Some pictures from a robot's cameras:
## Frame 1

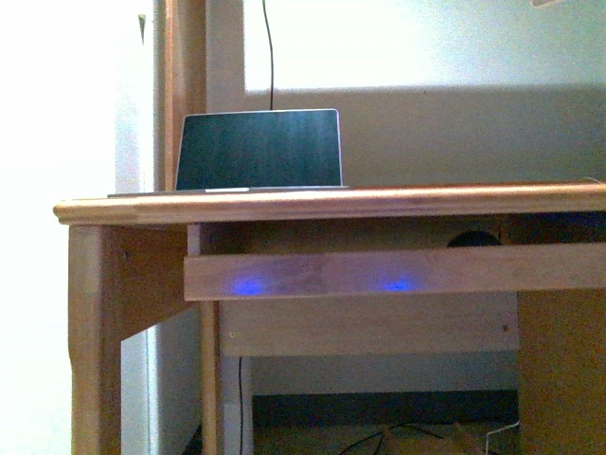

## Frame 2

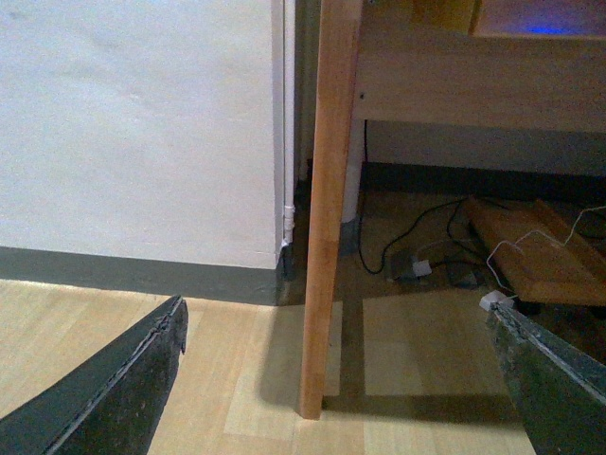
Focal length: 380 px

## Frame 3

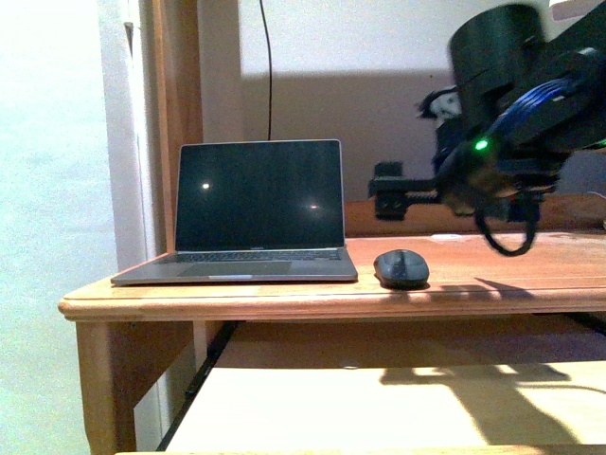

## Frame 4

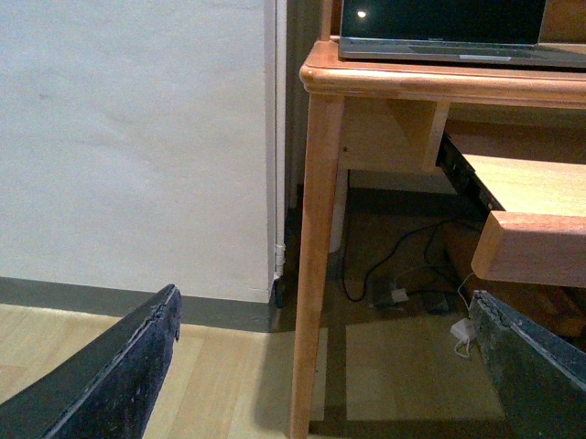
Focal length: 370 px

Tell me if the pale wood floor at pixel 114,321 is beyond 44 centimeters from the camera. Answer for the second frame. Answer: yes
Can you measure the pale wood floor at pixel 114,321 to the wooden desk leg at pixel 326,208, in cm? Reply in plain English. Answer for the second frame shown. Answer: Best guess: 67.4 centimeters.
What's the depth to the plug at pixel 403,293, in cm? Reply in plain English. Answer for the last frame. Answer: Roughly 112.8 centimeters from the viewpoint.
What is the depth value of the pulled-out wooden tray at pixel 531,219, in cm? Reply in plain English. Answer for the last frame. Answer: The camera is 23.6 centimeters from the pulled-out wooden tray at pixel 531,219.
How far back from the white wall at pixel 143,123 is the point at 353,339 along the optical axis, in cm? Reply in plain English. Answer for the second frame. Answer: 15.3 centimeters farther.
